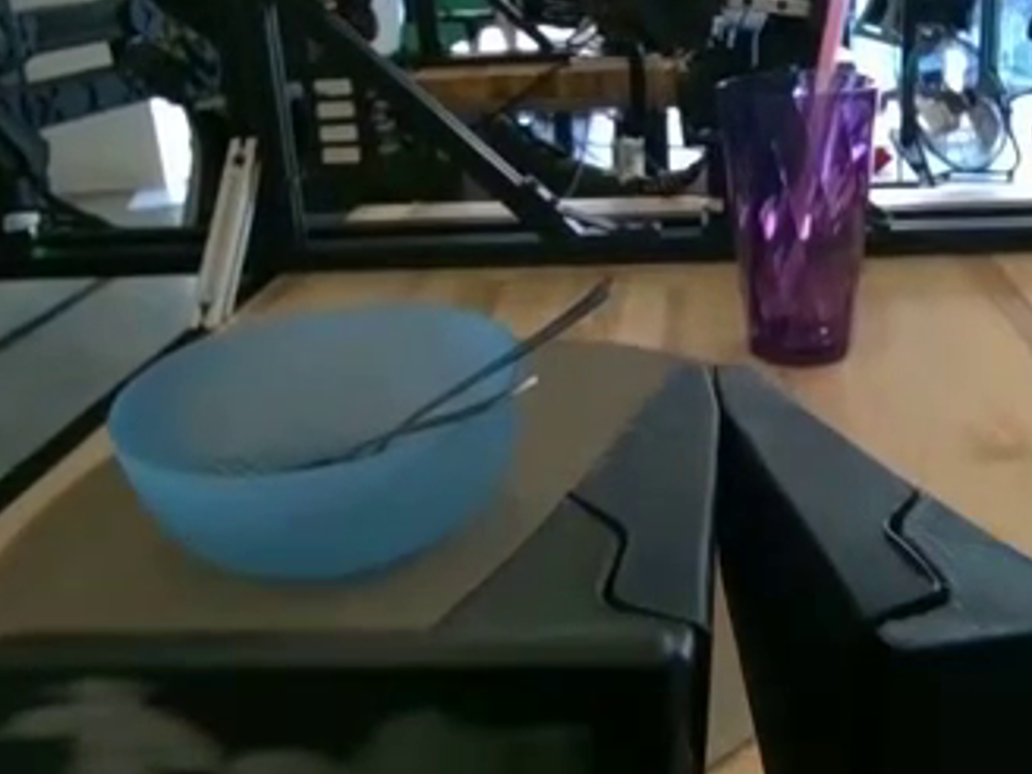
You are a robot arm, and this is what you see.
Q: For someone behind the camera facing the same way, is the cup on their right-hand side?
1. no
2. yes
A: 2
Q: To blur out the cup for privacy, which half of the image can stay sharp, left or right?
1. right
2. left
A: 2
